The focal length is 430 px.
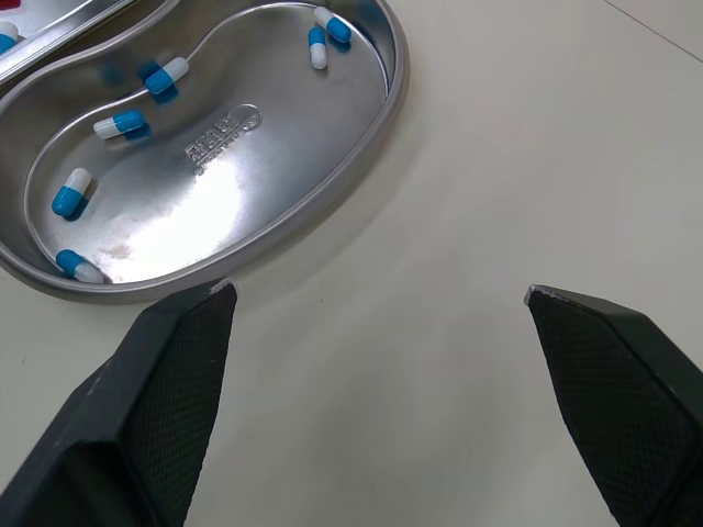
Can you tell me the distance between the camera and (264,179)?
178mm

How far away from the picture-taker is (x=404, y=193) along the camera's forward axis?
0.176m

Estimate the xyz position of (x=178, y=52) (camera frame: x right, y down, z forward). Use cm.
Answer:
(-7.9, -9.7, 19.3)

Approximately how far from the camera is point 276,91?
19.2 cm

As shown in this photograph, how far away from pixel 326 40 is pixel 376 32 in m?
0.024

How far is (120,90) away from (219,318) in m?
0.150

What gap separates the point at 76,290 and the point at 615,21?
260 mm

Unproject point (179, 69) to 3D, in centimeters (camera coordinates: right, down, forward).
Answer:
(-7.8, -8.8, 19.0)

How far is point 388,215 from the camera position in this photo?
0.566 feet

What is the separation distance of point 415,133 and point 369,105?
0.024 meters

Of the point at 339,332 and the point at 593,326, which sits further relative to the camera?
the point at 339,332

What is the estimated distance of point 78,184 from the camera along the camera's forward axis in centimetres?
17.0

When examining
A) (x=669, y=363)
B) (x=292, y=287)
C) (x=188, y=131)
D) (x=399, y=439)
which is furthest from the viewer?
(x=188, y=131)

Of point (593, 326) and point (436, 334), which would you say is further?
point (436, 334)

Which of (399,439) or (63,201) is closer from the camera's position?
(399,439)

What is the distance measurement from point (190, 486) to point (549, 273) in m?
0.138

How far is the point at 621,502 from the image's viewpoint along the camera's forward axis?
0.069m

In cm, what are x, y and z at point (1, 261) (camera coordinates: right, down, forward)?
(-11.8, -0.1, 14.3)

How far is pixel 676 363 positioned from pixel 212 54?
21.0cm

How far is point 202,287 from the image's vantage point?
0.092 meters

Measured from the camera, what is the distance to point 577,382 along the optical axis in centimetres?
8.2

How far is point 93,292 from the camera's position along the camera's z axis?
0.139m

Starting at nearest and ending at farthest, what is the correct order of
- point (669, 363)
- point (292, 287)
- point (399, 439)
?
point (669, 363) < point (399, 439) < point (292, 287)
